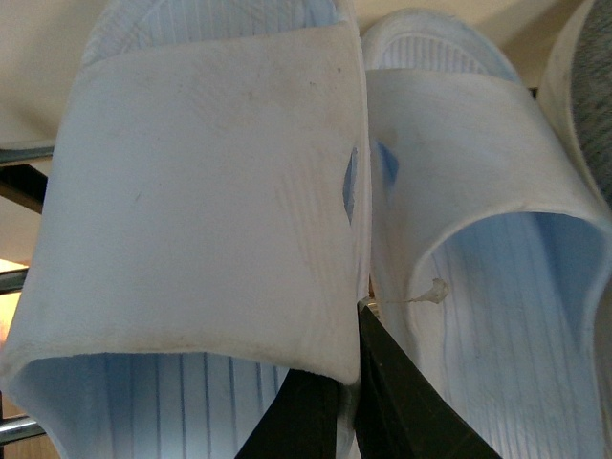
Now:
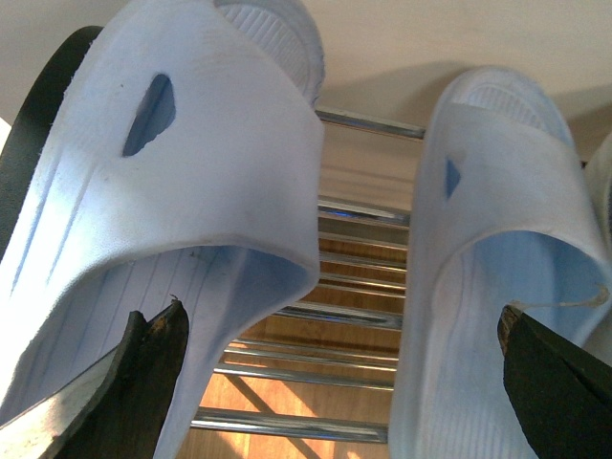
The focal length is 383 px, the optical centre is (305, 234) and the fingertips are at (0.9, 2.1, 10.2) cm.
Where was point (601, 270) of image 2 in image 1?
[598, 228]
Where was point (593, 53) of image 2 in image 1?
out of view
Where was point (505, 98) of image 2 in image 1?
[425, 45]
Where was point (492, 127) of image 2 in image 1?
[419, 89]
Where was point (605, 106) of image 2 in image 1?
[538, 17]
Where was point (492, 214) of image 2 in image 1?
[448, 205]
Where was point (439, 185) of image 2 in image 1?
[378, 181]
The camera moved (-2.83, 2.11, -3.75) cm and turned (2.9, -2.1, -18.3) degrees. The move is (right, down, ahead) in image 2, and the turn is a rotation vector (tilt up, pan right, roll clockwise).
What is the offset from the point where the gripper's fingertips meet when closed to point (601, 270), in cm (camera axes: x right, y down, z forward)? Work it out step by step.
Same point in image 1: (598, 228)
Lens distortion: small
Corrected for the turn = (598, 228) rotated by (-2.9, 2.1, 18.3) degrees = (606, 345)
Disparity in y = 345 - 270 = 75 px
Pixels from centre = 345 - 234 = 111 px
Depth = (focal length × move down - pixels from centre × move ahead) / disparity = (383 × 2.11 - 111 × (-3.75)) / 75 = (808.13 - (-416.25)) / 75 = 1224.38 / 75 = 16.3 cm
Right of the camera ≈ 12.8 cm
Down from the camera ≈ 1.5 cm
From the fingertips = (right, down, depth) - fingertips = (12.8, 1.5, 16.3) - (0.9, 2.1, 10.2) = (11.9, -0.6, 6.1) cm
If I closed now, would that point be between the fingertips? no
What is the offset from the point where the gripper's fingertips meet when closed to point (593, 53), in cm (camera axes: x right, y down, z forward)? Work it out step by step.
Same point in image 1: out of view, so can't triangulate
Depth ≈ 21.2 cm
Right of the camera ≈ 16.1 cm
Down from the camera ≈ -10.2 cm
From the fingertips = (right, down, depth) - fingertips = (16.1, -10.2, 21.2) - (0.9, 2.1, 10.2) = (15.2, -12.3, 11.0) cm
If I closed now, would that point be between the fingertips? no
